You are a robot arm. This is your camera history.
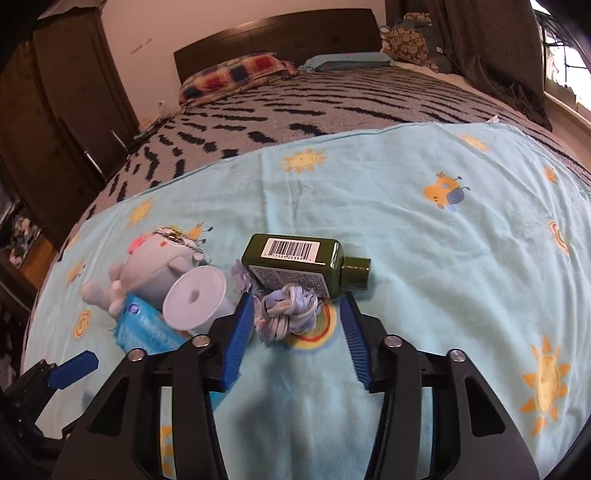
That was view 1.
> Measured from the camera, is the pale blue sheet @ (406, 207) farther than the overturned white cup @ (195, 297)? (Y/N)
Y
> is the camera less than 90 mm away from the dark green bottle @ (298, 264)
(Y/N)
N
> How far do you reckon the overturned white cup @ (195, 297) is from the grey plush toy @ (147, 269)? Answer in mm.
46
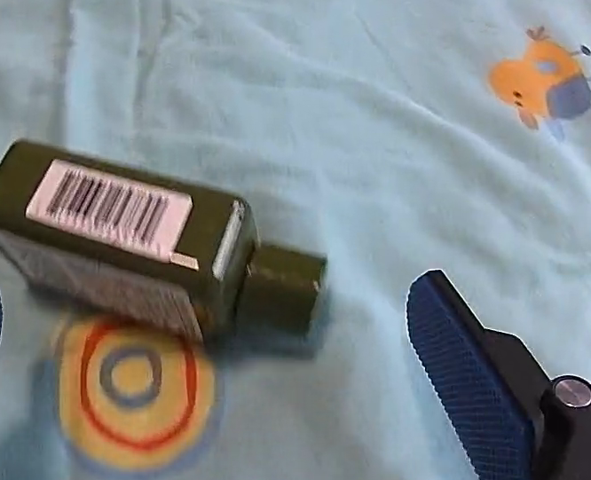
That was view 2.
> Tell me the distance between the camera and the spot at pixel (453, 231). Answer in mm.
158
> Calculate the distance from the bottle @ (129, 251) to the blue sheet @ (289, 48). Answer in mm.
121
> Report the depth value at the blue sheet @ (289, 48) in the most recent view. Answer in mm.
197
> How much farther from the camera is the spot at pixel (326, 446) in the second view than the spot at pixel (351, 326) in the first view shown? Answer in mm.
29
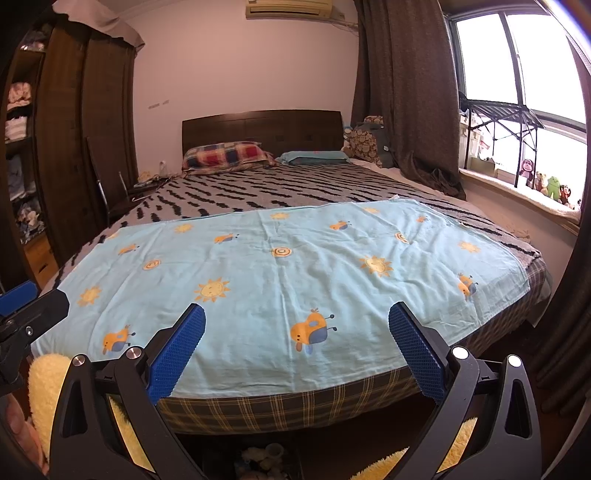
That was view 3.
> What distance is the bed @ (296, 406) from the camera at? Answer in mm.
235
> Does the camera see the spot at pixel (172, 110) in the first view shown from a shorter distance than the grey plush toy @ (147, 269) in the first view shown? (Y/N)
N
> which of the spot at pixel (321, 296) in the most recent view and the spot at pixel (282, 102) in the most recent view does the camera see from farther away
spot at pixel (282, 102) in the most recent view
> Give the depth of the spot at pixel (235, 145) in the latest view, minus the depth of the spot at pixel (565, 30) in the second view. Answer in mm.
1325
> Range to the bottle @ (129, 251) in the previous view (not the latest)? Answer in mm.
107
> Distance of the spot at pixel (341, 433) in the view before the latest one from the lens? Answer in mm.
125
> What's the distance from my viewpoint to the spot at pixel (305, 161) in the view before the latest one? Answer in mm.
168
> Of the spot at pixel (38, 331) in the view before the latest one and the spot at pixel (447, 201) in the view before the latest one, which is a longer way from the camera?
spot at pixel (447, 201) in the view before the latest one
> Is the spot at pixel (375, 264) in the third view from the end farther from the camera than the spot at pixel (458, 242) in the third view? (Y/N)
N
